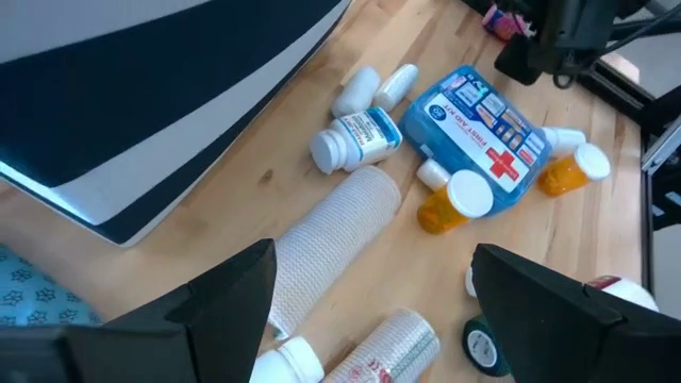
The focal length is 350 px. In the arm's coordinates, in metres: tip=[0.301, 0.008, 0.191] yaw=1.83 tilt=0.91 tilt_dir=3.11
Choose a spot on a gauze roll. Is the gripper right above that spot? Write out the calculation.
Gauze roll: pixel (338, 222)
Spot straight below the gripper: (277, 330)
Gap right in the image ~ 0.041 m
Gap up in the image ~ 0.086 m
Image right, in the arm's axes = (cos(yaw), sin(yaw)) = (cos(1.83), sin(1.83)) = (-0.256, 0.967)
Image up, in the arm's axes = (-sin(yaw), cos(yaw)) = (-0.967, -0.256)
Move = gap right * image right + gap up * image up = 0.041 * (-0.256, 0.967) + 0.086 * (-0.967, -0.256) = (-0.094, 0.018) m
New position = tip + move = (0.301, 0.008) + (-0.094, 0.018) = (0.207, 0.026) m
Distance to move = sqrt((-0.094)**2 + 0.018**2) = 0.096 m
Lined up (within 0.02 m)? 0.096 >= 0.02, so no
